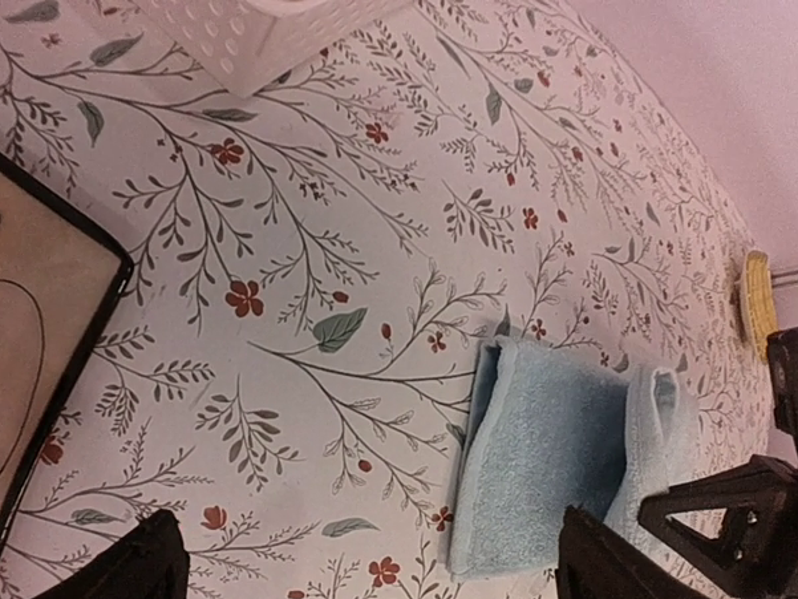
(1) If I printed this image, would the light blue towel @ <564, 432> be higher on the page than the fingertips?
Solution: Yes.
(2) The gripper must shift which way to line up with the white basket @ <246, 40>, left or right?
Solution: Left.
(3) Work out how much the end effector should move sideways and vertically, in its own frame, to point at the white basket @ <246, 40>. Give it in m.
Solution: Left by 0.055 m / up by 0.122 m.
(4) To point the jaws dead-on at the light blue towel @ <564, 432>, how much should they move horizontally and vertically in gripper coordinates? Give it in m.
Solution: Right by 0.132 m / down by 0.109 m.
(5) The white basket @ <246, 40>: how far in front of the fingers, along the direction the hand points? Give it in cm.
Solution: ~14.1 cm.
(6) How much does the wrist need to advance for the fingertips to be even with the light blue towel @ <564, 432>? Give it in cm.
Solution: ~15.9 cm.
